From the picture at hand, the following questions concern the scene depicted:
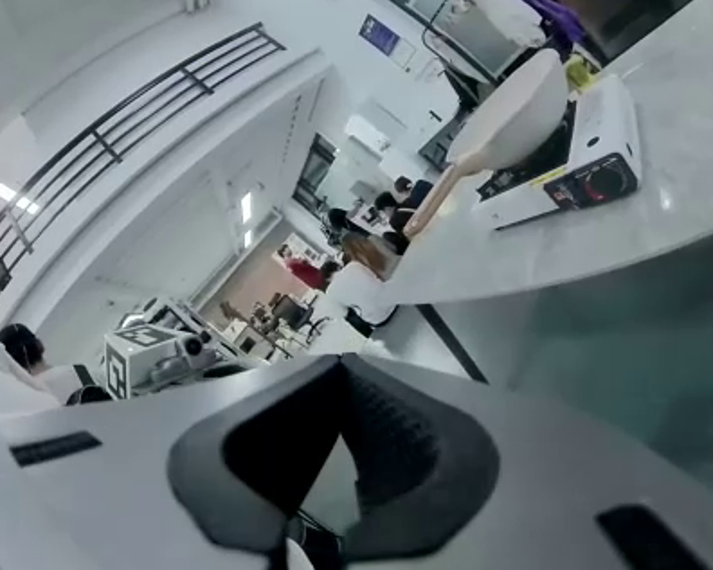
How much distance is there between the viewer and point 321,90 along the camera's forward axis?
3357mm

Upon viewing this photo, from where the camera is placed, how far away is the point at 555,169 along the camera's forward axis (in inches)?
16.15

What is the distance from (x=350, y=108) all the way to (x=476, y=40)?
6.584ft

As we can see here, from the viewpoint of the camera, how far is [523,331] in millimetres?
1256

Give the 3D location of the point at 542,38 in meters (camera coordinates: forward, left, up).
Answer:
(1.389, -1.580, 1.889)

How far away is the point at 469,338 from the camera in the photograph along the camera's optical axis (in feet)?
5.28

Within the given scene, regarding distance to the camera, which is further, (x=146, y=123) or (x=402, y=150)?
(x=402, y=150)

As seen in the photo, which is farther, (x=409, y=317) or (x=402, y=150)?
(x=402, y=150)

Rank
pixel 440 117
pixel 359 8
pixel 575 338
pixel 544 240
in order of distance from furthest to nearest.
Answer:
pixel 440 117, pixel 359 8, pixel 575 338, pixel 544 240

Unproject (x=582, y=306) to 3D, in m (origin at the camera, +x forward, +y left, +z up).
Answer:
(1.026, -0.985, -0.135)

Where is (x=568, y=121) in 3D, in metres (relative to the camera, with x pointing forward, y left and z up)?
(0.436, -0.470, 0.329)

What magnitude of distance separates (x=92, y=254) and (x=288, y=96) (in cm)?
292.2

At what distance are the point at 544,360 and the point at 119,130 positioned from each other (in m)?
4.08

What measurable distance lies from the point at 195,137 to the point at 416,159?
2.71 m

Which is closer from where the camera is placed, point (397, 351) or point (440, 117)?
point (397, 351)

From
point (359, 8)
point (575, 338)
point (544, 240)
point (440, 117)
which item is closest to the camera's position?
point (544, 240)

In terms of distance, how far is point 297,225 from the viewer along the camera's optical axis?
519.7 centimetres

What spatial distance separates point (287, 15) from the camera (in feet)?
7.78

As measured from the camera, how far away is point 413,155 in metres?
3.18

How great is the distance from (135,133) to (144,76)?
854 millimetres

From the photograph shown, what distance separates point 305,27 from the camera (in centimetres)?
246.9

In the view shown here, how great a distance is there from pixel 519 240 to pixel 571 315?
2.687 ft

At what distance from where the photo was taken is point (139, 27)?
1.91 m
